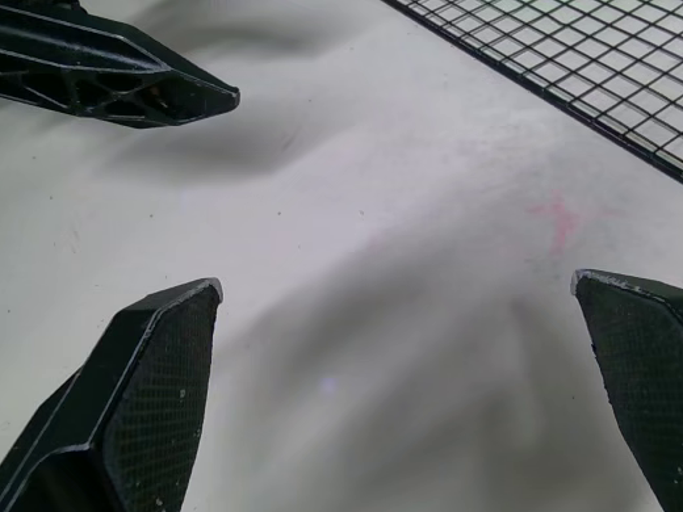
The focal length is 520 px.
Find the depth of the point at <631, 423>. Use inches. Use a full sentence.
The distance from the camera to the point at <631, 423> is 3.3 in.
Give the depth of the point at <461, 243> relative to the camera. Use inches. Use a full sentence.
Along the camera's viewing axis, the point at <461, 243> is 6.6 in out.
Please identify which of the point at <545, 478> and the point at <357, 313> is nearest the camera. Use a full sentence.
In this photo, of the point at <545, 478> and the point at <357, 313>, the one closer to the camera is the point at <545, 478>.
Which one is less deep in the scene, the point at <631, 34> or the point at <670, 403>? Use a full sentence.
Between the point at <631, 34> and the point at <670, 403>, the one that comes first in depth is the point at <670, 403>.
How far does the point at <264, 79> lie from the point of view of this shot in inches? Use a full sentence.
Relative to the camera, the point at <264, 79> sits at a depth of 9.2 in.
